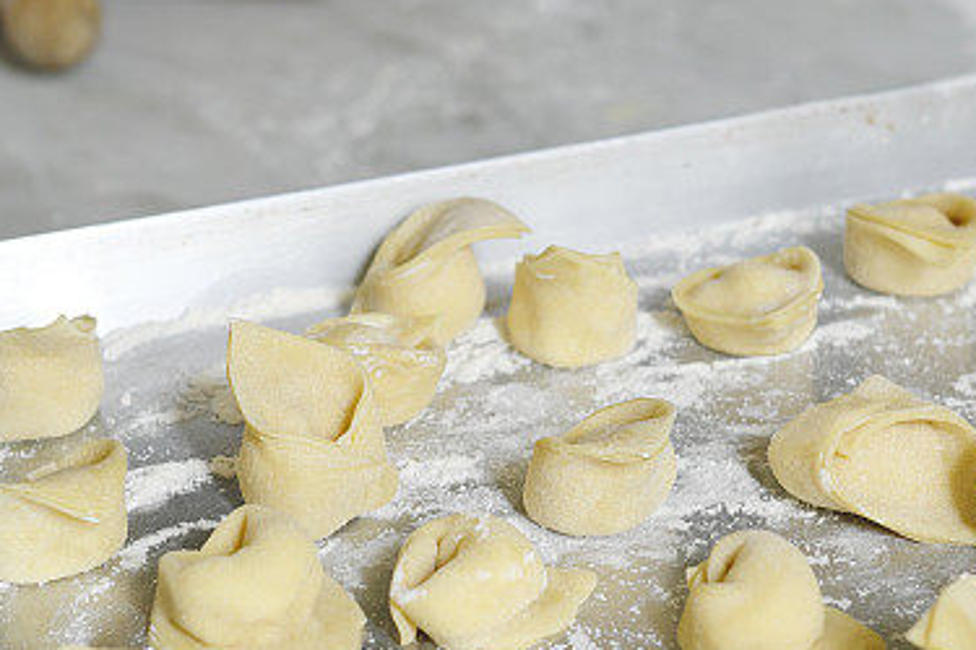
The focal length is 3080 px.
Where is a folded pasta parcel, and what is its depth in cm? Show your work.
Location: (305, 430)
Edge pixels: (243, 321), (350, 518)
Apparent size = √((350 − 243)² + (518 − 321)²) = 224 px
Actual size ≈ 4.9 cm
Depth = focal length × actual size ÷ apparent size = 3080 × 4.9 ÷ 224 = 67.4 cm
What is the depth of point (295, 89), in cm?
95.6
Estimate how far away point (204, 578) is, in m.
0.615
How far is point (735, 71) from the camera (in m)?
0.955
